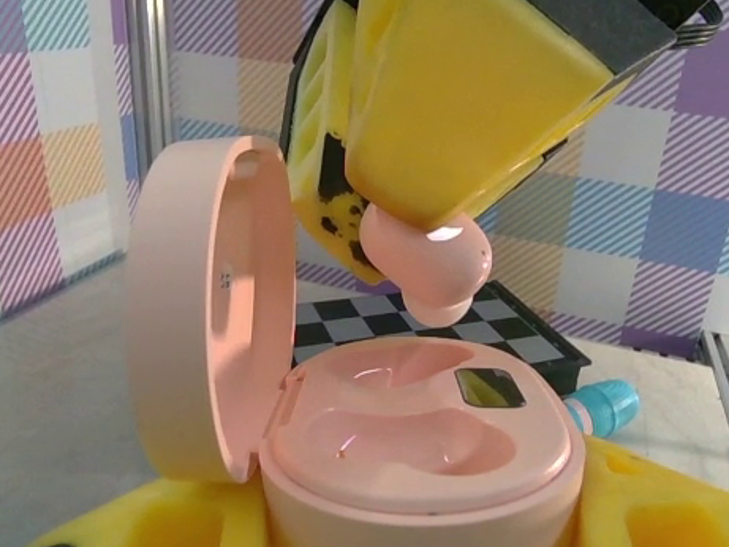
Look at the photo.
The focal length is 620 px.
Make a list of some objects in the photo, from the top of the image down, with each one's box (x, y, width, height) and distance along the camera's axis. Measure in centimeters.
black and white chessboard: [294, 281, 296, 114]; 63.8 cm
blue bottle: [565, 379, 74, 59]; 51.6 cm

